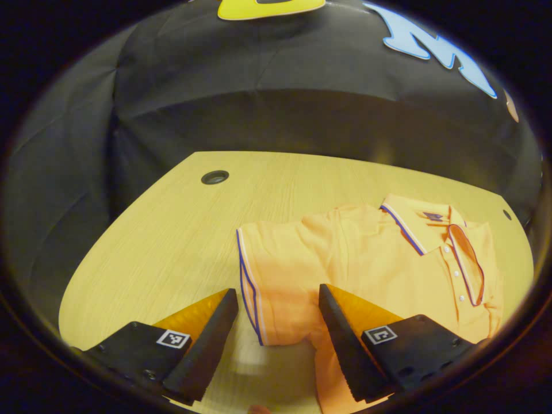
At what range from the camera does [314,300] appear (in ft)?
0.481

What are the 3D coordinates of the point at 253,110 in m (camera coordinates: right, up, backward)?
(-0.055, 0.269, -0.393)

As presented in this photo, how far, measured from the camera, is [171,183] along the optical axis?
34.3 cm

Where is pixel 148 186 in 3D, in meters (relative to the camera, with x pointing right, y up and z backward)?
(-0.528, 0.099, -0.624)

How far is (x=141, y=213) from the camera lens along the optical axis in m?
0.264

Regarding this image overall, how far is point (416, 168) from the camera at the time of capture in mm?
399

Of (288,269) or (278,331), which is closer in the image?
(278,331)

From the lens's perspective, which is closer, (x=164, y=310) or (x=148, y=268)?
(x=164, y=310)

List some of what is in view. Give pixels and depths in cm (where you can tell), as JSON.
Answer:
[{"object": "orange polo shirt", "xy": [368, 259], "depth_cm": 18.6}, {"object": "trimmed cuff", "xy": [475, 270]}, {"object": "wooden table", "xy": [167, 230], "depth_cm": 23.5}]

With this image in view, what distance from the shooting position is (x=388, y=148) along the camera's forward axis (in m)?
0.387

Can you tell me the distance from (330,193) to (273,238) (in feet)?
0.501

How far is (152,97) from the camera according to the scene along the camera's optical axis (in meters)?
0.387

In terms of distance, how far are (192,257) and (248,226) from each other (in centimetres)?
8.4

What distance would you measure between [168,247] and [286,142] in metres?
0.381

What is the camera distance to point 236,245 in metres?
0.213

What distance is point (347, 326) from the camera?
77 mm

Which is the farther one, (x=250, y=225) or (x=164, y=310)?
(x=250, y=225)

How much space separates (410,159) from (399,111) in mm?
157
